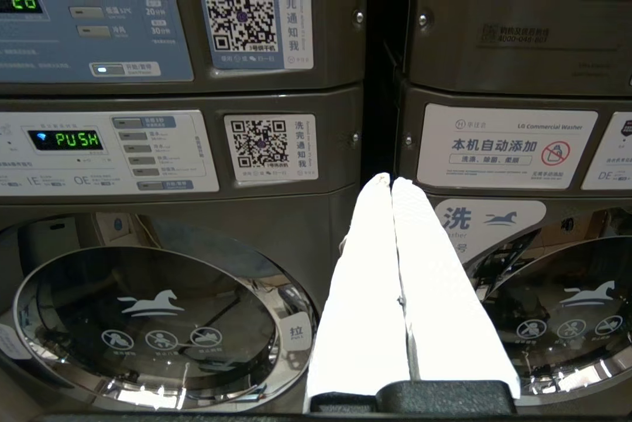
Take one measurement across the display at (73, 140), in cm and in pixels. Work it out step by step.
True size ≈ 7.0 cm
Endpoints: (32, 140), (99, 140)
Size in pixels = 99 - 32 = 67 px
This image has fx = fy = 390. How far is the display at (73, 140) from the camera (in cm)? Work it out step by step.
Distance from the camera = focal length × true size / size in pixels = 390 × 7.0 / 67 = 40.7 cm
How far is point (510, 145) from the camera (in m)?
0.444
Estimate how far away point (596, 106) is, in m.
0.416
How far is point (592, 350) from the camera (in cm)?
75.6
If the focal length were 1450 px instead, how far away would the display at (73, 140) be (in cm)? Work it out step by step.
Distance from the camera = focal length × true size / size in pixels = 1450 × 7.0 / 67 = 151.5 cm
